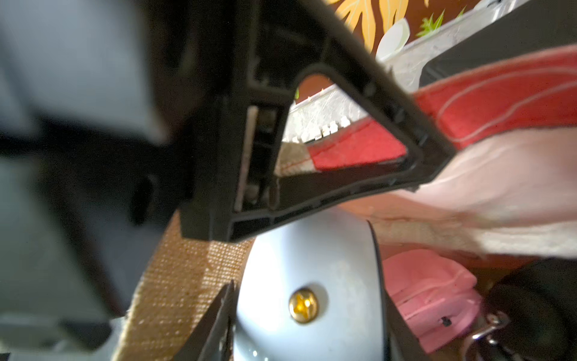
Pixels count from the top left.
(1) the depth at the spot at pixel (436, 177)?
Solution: ~73 millimetres
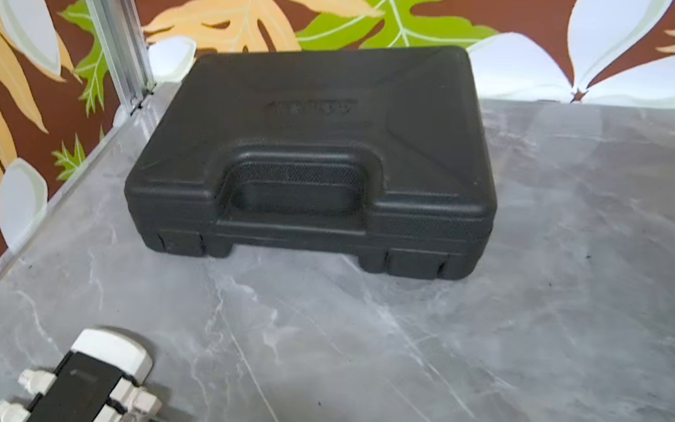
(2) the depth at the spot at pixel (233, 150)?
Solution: ~294 millimetres
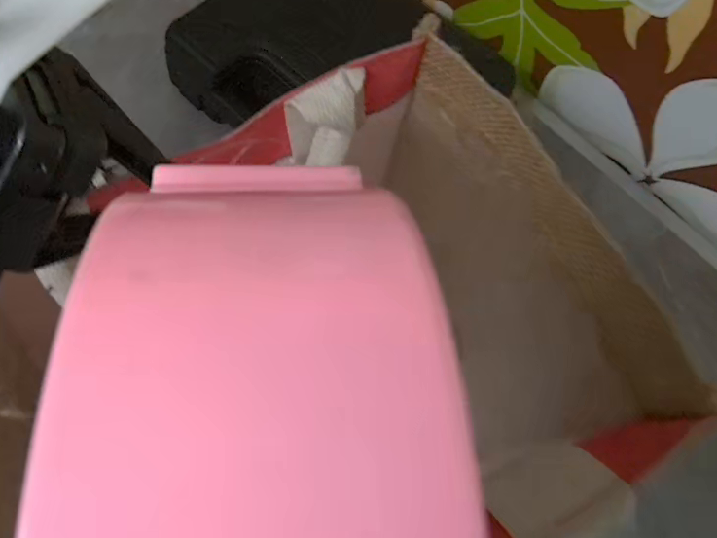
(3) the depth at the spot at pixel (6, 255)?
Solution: ~183 millimetres
